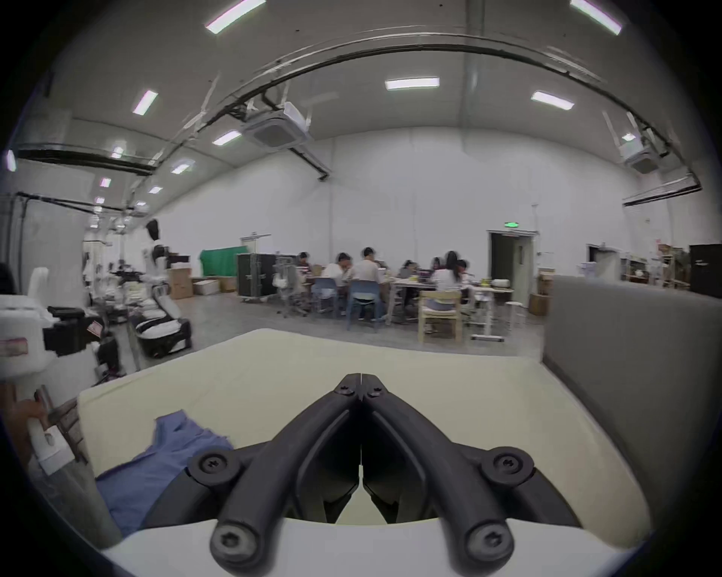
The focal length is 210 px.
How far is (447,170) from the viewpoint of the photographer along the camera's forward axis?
5.267 m

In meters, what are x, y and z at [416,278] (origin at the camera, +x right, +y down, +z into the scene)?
(1.008, -0.190, 3.835)

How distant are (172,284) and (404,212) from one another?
24.154ft

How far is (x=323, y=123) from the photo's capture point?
5298 millimetres

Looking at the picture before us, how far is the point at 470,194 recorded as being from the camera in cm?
516.7

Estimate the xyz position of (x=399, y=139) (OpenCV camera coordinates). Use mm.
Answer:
(1197, -4658, 5541)

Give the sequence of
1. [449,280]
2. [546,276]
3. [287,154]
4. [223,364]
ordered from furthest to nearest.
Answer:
[287,154] > [546,276] > [449,280] > [223,364]

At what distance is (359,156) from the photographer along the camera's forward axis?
5958mm

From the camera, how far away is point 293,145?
132.10 inches

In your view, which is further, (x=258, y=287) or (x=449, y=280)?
(x=258, y=287)

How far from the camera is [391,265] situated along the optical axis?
6053mm

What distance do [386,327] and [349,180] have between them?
4851mm

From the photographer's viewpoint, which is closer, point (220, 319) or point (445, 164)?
point (220, 319)

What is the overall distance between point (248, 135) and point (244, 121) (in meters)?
0.310

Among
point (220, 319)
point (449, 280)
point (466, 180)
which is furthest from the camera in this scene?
point (466, 180)

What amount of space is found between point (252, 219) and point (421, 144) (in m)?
6.601

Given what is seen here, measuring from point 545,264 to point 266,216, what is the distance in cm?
938.3

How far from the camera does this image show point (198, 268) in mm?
8493

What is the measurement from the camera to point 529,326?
336.4 centimetres

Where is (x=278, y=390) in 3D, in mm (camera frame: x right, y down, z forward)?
(-344, 427, 790)

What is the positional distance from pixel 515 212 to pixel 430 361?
6036mm

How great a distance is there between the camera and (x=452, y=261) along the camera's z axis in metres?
2.618

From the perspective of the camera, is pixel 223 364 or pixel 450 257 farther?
pixel 450 257
